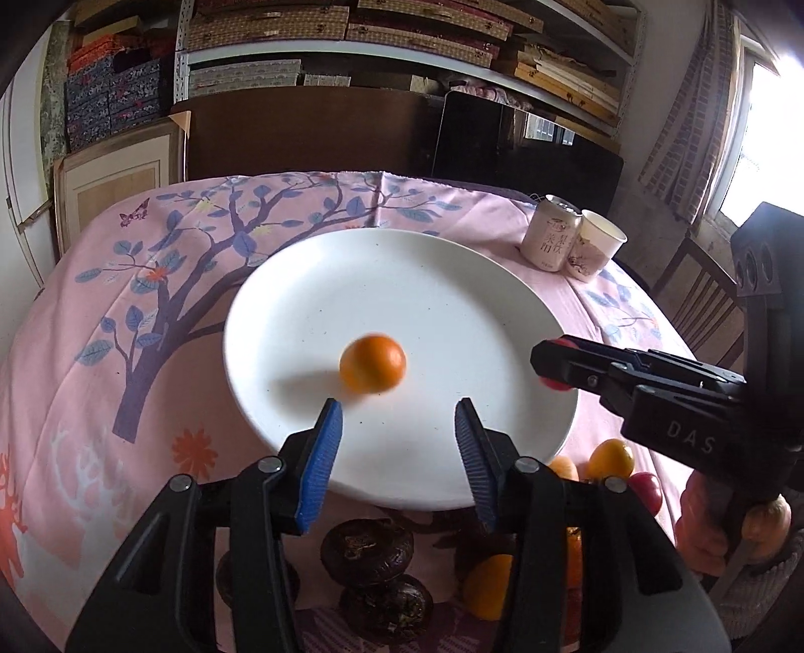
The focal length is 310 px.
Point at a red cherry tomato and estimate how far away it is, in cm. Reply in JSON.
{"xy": [643, 483], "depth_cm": 14.2}
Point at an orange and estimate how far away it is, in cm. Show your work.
Location: (372, 363)
Edge pixels: (339, 364), (406, 364)
Span in the image = 406 - 339 = 67 px
True span ~ 3.9 cm
Distance = focal length * true span / span in the image = 310 * 3.9 / 67 = 18.0 cm
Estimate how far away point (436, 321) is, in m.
0.257
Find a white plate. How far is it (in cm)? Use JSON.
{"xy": [467, 325], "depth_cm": 26.0}
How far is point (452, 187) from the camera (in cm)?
50.7
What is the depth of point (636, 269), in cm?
116.2
